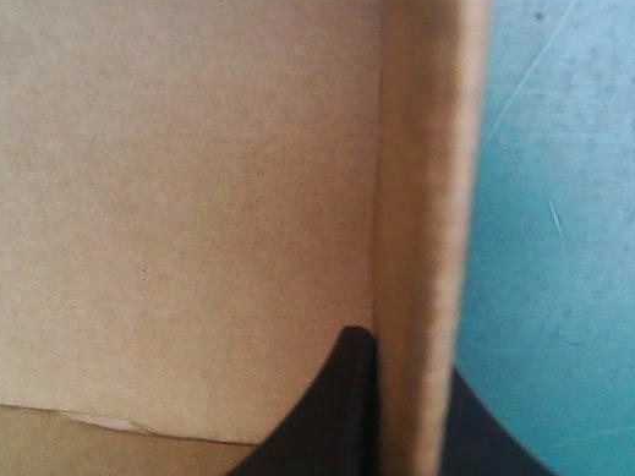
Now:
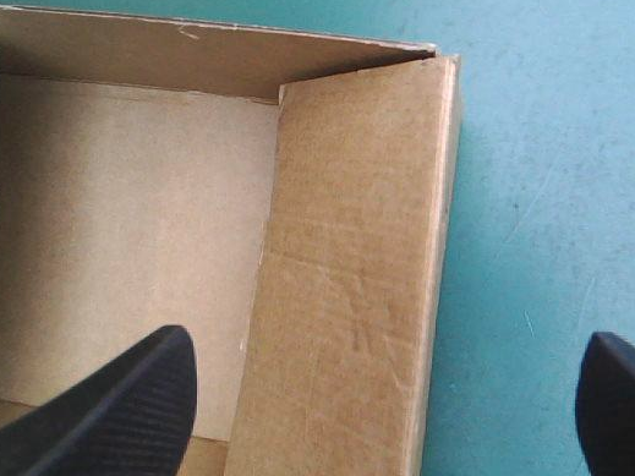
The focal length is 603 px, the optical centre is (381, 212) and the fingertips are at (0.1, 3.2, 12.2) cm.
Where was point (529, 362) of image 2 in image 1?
[553, 279]
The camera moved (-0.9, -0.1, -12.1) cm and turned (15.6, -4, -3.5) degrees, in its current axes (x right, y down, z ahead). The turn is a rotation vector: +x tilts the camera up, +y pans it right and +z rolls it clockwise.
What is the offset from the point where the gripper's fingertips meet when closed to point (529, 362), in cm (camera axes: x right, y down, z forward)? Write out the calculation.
In image 1: (553, 279)
Lens distortion: small
Corrected for the turn = (553, 279) rotated by (-15.6, 4, 3.5) degrees = (604, 472)
Disparity in y = 472 - 362 = 110 px
Pixels from centre = 472 - 212 = 260 px
Depth = (focal length × move down - pixels from centre × move ahead) / disparity = (603 × (-0.1) - 260 × (-12.1)) / 110 = (-60.3 - (-3146)) / 110 = 3085.7 / 110 = 28.1 cm
Right of the camera = (x - centre x) × depth / focal length = (529 - 381) × 28.1 / 603 = 6.9 cm
Down from the camera = (y - centre y) × depth / focal length = (362 - 212) × 28.1 / 603 = 7.0 cm
From the fingertips = (right, down, depth) - fingertips = (6.9, 7.0, 28.1) - (0.1, 3.2, 12.2) = (6.8, 3.8, 15.9) cm
Between the fingers? no
